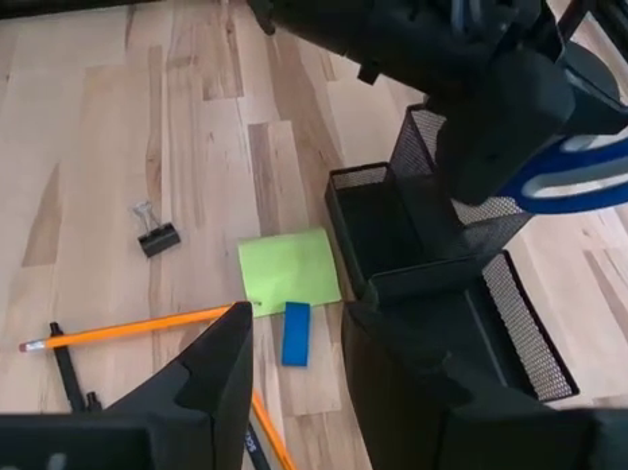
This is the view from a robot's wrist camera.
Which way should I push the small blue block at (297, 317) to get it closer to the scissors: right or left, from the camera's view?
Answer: Right.
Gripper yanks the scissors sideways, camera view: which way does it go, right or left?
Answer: Left.
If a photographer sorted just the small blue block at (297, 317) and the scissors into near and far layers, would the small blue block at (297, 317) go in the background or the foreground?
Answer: The background.
